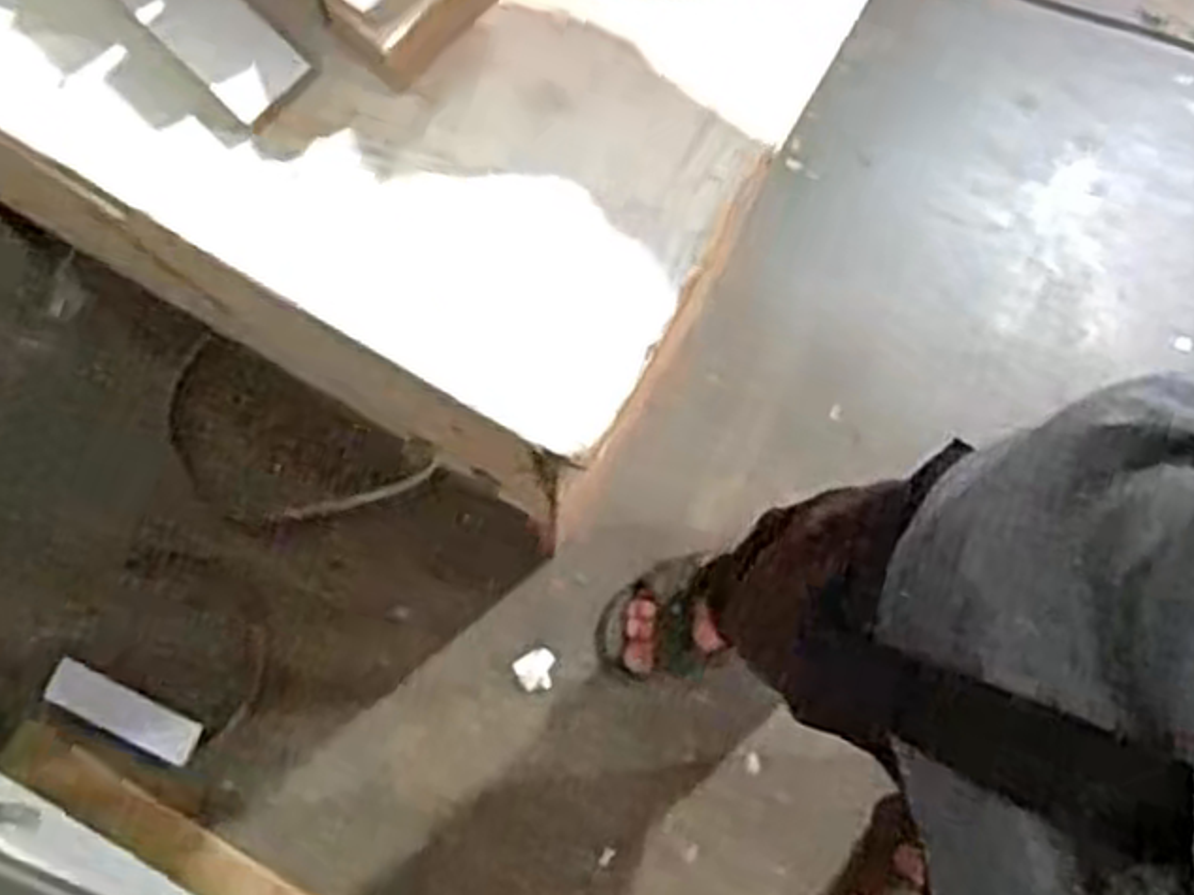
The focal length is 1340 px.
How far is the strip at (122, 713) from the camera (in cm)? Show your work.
Endpoints: (48, 676), (196, 753)
Physical size ≈ 15.2 cm
Size in pixels = √((196 - 48)² + (753 - 676)²) = 167 px
Distance = focal length × physical size / size in pixels = 1340 × 15.2 / 167 = 122.0 cm
